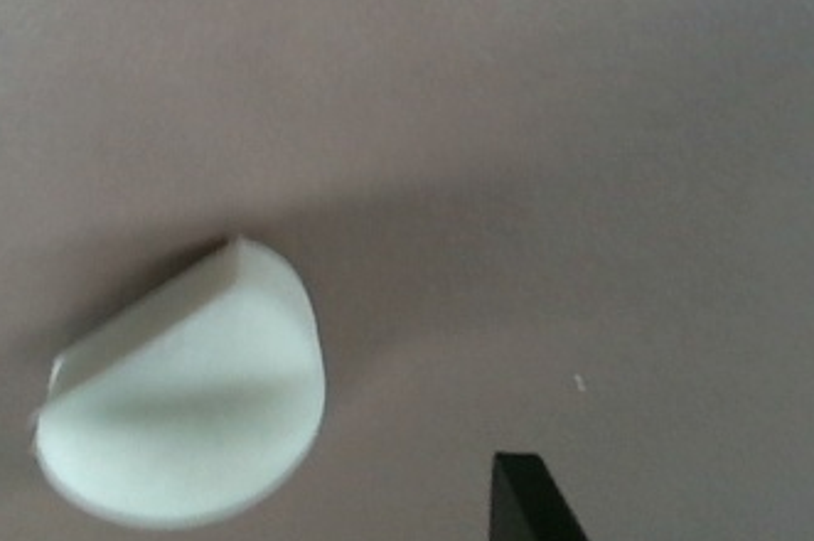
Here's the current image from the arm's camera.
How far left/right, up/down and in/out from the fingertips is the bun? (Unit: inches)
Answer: Left: 0.3 in, then up: 0.1 in, then forward: 1.5 in.
